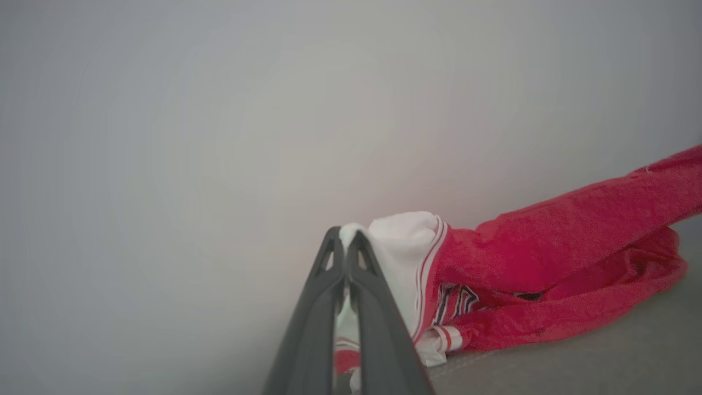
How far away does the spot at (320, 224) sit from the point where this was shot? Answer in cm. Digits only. 26.4
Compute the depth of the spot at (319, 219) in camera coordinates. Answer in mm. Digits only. 264
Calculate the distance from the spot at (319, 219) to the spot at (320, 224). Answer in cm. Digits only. 0.5
